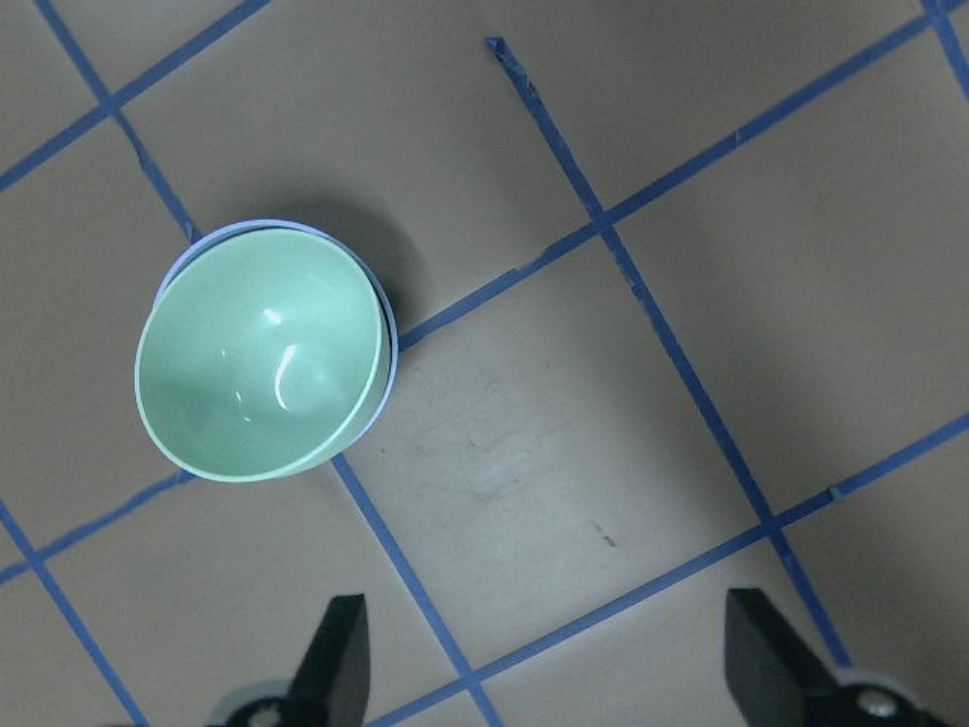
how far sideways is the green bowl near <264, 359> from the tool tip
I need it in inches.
6.6 in left
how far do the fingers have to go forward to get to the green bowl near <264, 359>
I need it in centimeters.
31.9 cm
